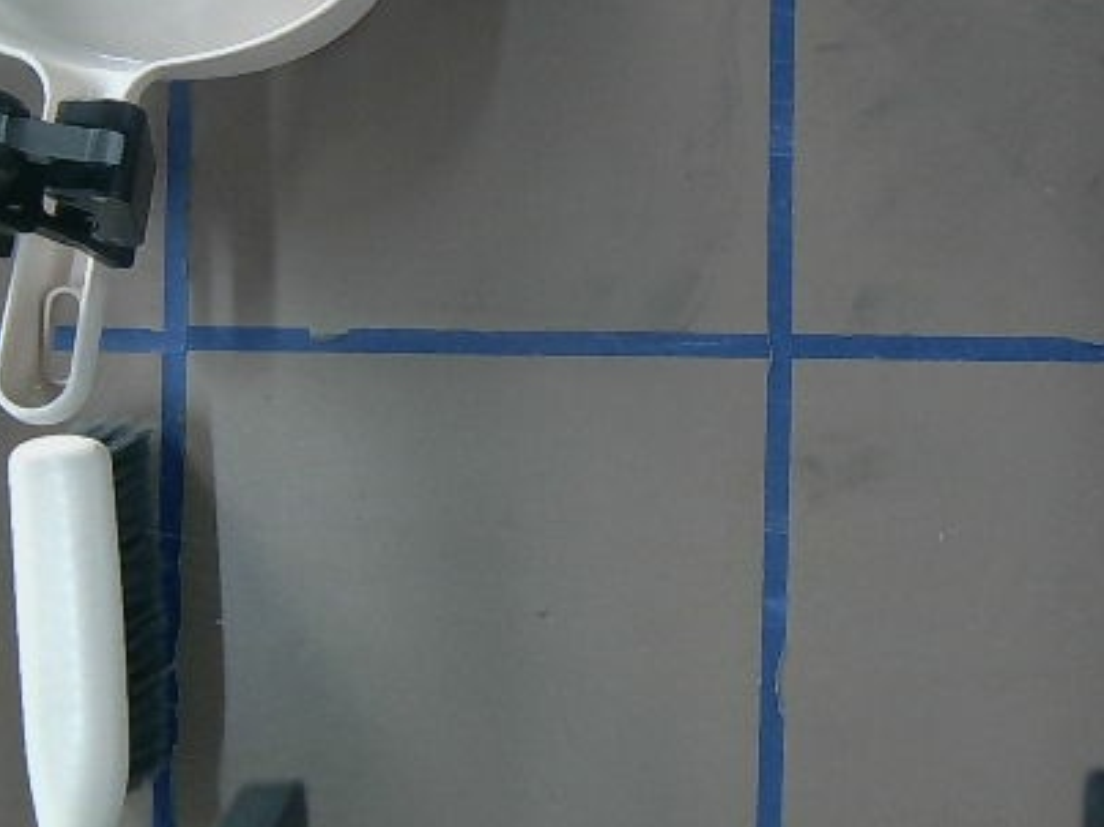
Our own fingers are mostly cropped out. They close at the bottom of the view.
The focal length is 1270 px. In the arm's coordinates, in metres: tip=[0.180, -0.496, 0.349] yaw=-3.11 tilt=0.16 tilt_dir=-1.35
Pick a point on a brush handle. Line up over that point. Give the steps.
Brush handle: at (61, 475)
Spot straight below the gripper: (656, 544)
Error right in the picture: about -0.215 m
Error up in the picture: about 0.033 m
Picture right, in the arm's axes = (cos(yaw), sin(yaw)) = (cos(-3.11), sin(-3.11)) = (-1.000, -0.032)
Picture up, in the arm's axes = (-sin(yaw), cos(yaw)) = (0.032, -1.000)
Move = error right * picture right + error up * picture up = -0.215 * (-1.000, -0.032) + 0.033 * (0.032, -1.000) = (0.216, -0.026) m
Goal = tip + move = (0.180, -0.496) + (0.216, -0.026) = (0.396, -0.522) m
Length of the move = sqrt(0.216^2 + (-0.026)^2) = 0.218 m
Already lined up (within 0.02 m)? 0.218 >= 0.02, so no
